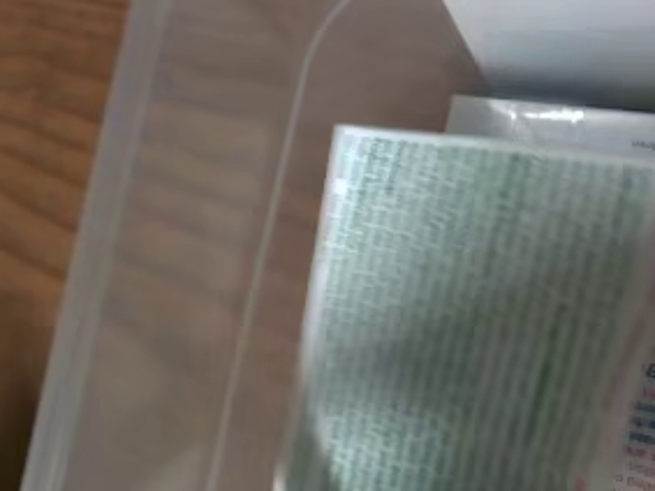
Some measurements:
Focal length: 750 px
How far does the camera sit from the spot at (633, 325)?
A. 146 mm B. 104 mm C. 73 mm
B.
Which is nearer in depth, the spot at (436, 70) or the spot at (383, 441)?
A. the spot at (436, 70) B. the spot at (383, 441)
B.
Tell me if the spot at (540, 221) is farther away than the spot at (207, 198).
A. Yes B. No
B.
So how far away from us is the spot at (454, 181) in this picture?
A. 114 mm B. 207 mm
A.
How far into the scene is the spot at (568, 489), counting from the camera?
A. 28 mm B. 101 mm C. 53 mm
B.
